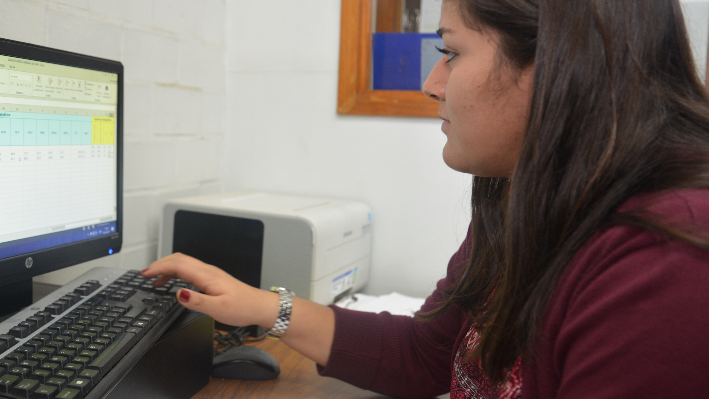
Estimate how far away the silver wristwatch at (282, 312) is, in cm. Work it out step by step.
Edge pixels: (283, 287), (278, 337)
True span ≈ 6.6 cm
Span in the image = √((283 − 278)² + (337 − 287)²) = 50 px
Focal length ≈ 740 px
Distance from the camera = focal length × true span / span in the image = 740 × 6.6 / 50 = 97.7 cm
